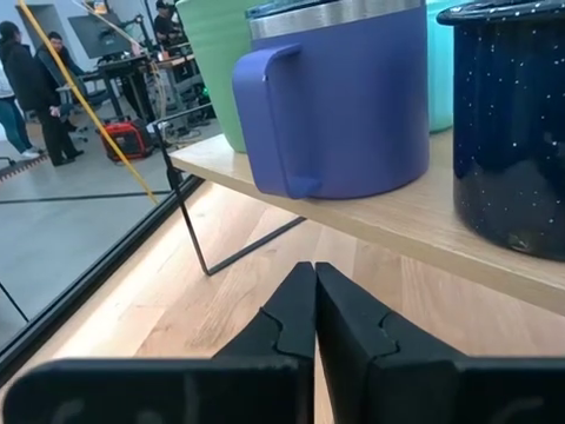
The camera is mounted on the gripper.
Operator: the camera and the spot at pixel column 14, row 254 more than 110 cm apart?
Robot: yes
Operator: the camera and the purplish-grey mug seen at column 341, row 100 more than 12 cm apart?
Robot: yes
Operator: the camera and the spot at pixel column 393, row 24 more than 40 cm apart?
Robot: no
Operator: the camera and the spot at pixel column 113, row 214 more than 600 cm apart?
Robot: no
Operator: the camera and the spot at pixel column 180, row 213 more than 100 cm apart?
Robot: no
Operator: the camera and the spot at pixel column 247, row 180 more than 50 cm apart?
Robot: no
